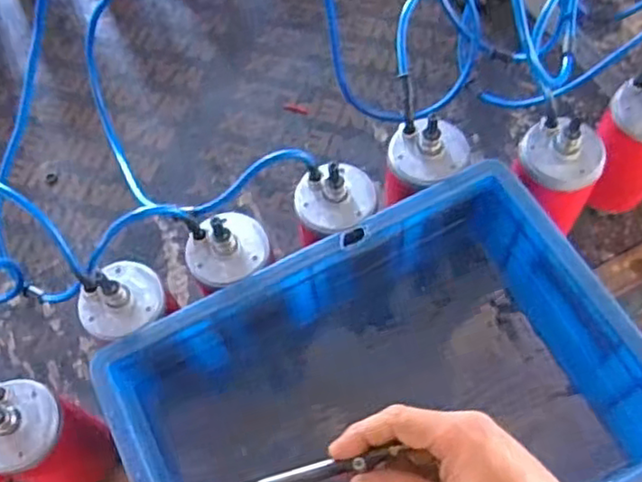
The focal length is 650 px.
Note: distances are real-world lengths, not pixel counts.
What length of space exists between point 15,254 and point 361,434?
499 millimetres

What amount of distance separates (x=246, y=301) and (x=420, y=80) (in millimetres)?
404

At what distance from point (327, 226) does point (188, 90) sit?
1.156ft

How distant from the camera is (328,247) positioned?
22.20 inches

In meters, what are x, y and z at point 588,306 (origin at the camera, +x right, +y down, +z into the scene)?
(0.220, 0.054, 0.528)

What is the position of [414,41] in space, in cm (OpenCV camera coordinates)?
(11.7, -24.7, 83.4)

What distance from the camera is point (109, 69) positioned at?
845mm

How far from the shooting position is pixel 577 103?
2.563 ft

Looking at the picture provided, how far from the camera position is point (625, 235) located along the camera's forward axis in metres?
0.703

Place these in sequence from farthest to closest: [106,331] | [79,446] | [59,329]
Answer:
[59,329]
[79,446]
[106,331]

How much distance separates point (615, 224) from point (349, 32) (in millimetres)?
402

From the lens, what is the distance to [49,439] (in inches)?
19.73

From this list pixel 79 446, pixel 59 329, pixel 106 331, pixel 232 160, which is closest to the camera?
pixel 106 331

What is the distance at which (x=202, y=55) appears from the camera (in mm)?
851

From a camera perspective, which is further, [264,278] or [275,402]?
[275,402]

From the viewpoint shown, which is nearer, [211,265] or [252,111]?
[211,265]

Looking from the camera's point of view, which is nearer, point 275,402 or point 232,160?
point 275,402

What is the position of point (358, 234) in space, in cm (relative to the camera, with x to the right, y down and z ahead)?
(3.2, -0.5, 56.7)

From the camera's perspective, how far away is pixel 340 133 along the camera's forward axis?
79.1 cm

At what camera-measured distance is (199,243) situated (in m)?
0.567

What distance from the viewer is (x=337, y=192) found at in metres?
0.577

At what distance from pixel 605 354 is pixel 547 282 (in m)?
0.080

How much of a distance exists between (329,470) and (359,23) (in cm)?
62.5
